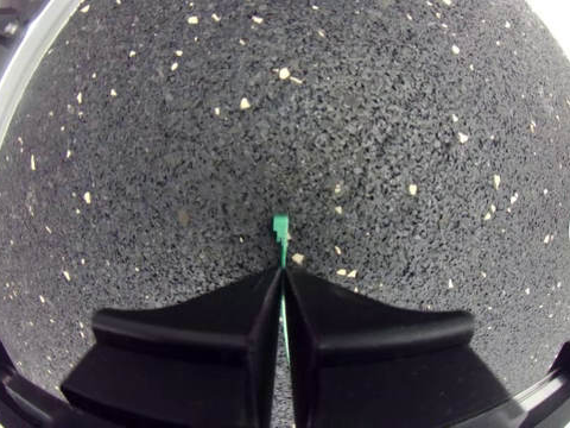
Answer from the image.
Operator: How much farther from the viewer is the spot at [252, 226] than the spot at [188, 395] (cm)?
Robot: 8.2 cm
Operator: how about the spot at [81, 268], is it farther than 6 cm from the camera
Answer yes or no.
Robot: yes
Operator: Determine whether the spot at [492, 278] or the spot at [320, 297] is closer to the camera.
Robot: the spot at [320, 297]
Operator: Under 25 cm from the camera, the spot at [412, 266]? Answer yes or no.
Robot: yes
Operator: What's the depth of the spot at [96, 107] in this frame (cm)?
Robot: 10.9 cm
